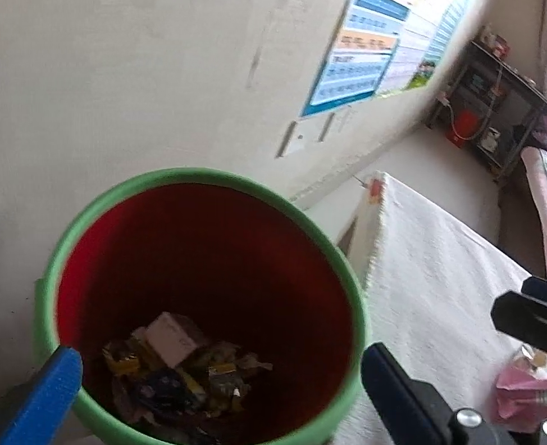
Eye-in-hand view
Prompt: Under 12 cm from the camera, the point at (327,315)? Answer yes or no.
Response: No.

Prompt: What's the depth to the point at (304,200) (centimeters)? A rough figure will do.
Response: 104 cm.

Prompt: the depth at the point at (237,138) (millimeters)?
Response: 524 mm.

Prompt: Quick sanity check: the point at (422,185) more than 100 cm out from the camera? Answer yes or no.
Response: Yes.

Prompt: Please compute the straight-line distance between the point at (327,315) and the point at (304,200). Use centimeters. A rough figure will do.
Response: 76 cm.

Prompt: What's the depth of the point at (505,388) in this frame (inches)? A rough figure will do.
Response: 11 in.

